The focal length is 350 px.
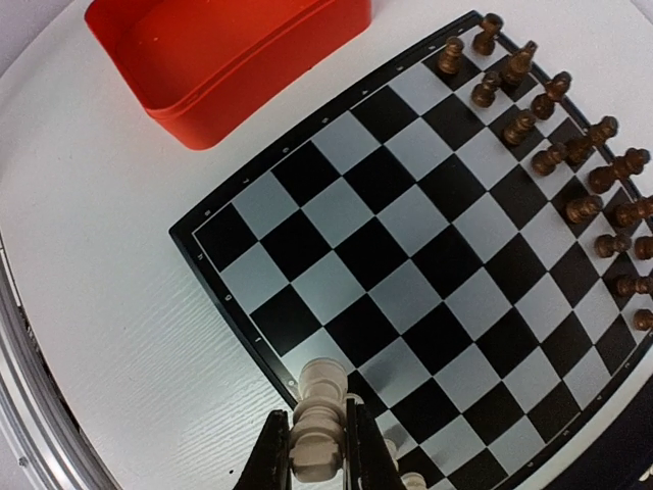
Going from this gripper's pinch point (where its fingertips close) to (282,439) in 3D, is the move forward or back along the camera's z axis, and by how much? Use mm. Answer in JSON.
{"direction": "back", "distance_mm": 18}

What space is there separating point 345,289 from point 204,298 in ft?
0.313

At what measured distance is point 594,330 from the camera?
176mm

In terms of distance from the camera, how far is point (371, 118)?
0.692 ft

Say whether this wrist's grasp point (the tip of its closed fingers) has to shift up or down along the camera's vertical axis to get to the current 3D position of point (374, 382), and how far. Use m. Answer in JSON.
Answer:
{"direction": "down", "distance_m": 0.026}

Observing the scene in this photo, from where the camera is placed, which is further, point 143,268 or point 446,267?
point 143,268

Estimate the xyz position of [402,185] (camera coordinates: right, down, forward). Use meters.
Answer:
(0.050, -0.036, 0.203)

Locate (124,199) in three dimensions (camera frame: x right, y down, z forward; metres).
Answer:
(-0.150, -0.036, 0.242)

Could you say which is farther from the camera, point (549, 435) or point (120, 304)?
point (120, 304)

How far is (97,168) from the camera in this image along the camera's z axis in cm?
25.0

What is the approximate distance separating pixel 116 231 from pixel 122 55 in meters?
0.172

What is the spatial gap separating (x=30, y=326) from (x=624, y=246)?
0.467 m

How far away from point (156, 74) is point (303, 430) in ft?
0.955

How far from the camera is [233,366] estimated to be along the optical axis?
216mm

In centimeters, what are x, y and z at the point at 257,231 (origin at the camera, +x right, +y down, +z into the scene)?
(-3.7, -0.9, 21.0)

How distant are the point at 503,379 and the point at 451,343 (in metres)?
0.042

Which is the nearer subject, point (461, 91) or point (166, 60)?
point (461, 91)

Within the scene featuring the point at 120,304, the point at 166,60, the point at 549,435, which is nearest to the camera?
the point at 549,435

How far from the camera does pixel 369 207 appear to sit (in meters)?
0.203

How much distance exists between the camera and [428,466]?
179 mm

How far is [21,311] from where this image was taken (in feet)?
0.815

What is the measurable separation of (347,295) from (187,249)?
105mm

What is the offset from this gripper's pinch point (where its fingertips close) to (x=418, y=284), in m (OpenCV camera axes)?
(0.058, -0.030, 0.101)

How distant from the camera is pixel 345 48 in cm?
23.6

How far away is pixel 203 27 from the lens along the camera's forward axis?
256 mm

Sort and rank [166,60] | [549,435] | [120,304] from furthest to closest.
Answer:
[166,60] > [120,304] > [549,435]

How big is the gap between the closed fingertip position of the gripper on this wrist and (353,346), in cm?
10.3
